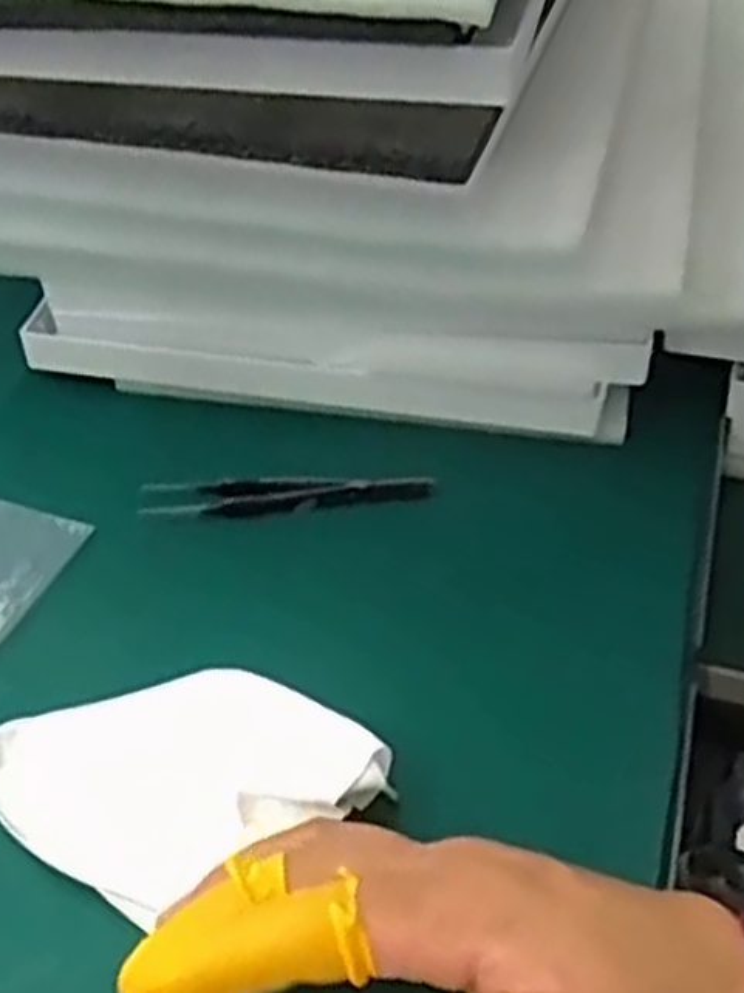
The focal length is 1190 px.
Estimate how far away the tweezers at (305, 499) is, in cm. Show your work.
Opposite edges: (149, 504), (433, 492)
True span parallel to the image plane ≈ 11.3 cm
Span in the image = √((433 - 149)² + (504 - 492)²) = 284 px
Depth = focal length · true span / span in the image = 1190 · 11.3 / 284 = 47.3 cm
